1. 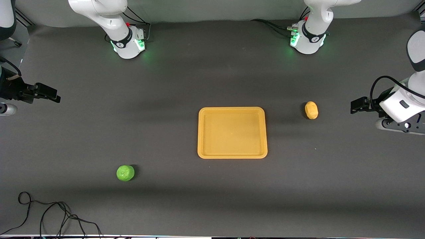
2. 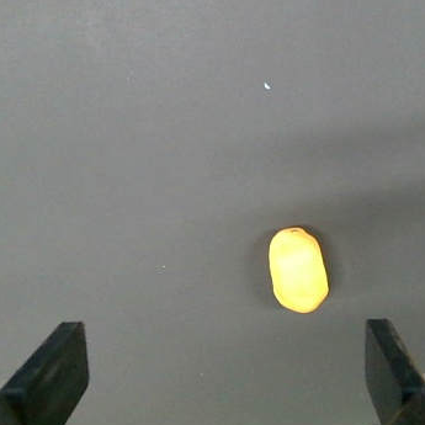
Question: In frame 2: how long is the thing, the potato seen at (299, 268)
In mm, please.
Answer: Roughly 87 mm.

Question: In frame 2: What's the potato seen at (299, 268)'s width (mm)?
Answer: Roughly 55 mm.

